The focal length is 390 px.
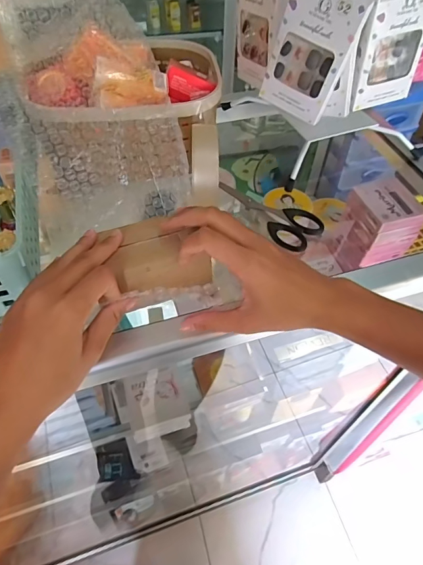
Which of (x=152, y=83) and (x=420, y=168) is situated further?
(x=420, y=168)

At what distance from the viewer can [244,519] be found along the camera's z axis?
118.1 centimetres

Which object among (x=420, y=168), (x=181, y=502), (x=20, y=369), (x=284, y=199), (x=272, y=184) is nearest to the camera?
(x=20, y=369)

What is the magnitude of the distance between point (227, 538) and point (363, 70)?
1207mm

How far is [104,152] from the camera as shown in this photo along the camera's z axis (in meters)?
0.378

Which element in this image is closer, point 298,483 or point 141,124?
point 141,124

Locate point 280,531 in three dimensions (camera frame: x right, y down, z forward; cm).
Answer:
(19.4, 69.3, 116.8)

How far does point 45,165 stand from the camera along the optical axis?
0.353 metres

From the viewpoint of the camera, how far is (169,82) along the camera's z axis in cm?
41.8

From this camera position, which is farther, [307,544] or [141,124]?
[307,544]

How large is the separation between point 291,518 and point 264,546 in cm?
10.4

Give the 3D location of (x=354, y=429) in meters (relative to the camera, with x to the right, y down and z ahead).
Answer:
(0.330, 0.336, 0.940)

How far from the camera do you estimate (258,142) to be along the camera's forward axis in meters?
2.003

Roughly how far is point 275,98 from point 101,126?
0.180 m

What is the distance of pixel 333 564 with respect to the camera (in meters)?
1.126

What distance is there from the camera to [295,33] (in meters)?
0.345

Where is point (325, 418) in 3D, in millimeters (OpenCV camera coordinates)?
(226, 266, 804)

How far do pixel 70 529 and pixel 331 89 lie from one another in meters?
1.247

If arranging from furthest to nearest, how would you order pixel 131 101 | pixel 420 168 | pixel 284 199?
pixel 284 199 > pixel 420 168 > pixel 131 101

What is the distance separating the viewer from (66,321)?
266 mm

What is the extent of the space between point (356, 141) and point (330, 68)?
1.128ft

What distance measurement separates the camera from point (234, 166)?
2.017 m

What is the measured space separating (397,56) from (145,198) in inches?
11.40
